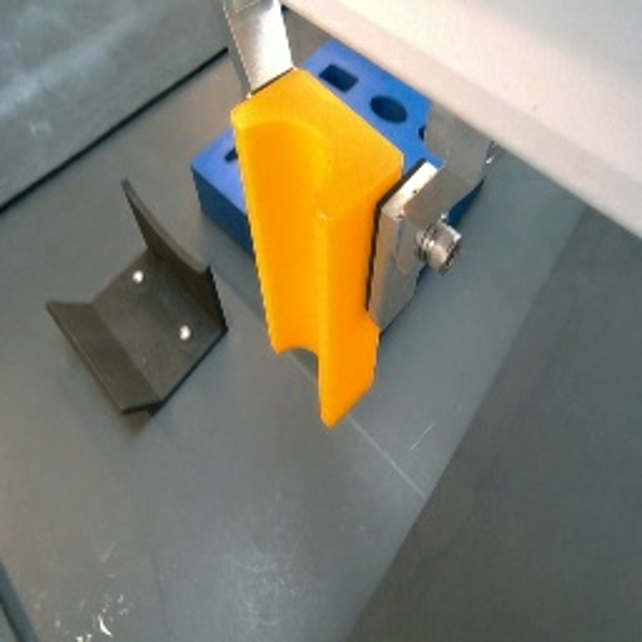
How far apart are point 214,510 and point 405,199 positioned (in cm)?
26.3

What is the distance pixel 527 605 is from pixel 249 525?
18.9cm

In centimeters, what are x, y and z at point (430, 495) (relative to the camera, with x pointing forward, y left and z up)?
(30.7, -9.2, -10.3)

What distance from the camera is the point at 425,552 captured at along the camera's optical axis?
26.8cm

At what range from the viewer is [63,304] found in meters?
0.36

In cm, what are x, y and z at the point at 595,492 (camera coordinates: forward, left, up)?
(22.3, -16.2, -7.4)

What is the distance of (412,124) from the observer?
418 mm

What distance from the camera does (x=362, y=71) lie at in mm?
459

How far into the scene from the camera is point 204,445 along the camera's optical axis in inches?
12.91

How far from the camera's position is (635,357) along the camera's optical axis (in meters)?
0.26

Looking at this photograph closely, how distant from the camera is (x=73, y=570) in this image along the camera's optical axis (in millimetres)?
290

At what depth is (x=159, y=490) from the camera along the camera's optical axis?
31.3 cm

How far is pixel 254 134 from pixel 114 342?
294mm

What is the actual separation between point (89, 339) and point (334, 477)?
9.06 inches

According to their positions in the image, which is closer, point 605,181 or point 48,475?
point 605,181

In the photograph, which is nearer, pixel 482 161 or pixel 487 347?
pixel 482 161

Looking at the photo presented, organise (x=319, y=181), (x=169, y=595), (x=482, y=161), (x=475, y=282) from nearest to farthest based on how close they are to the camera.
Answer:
(x=482, y=161), (x=319, y=181), (x=169, y=595), (x=475, y=282)

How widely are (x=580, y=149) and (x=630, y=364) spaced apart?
0.27 metres

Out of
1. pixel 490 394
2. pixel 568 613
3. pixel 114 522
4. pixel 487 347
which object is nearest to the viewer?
pixel 568 613

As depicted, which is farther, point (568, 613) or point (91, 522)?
point (91, 522)

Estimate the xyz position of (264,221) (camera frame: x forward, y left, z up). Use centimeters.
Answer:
(14.5, 1.8, 2.8)

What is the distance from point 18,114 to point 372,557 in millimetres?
518

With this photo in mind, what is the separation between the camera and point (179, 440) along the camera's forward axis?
0.33 metres
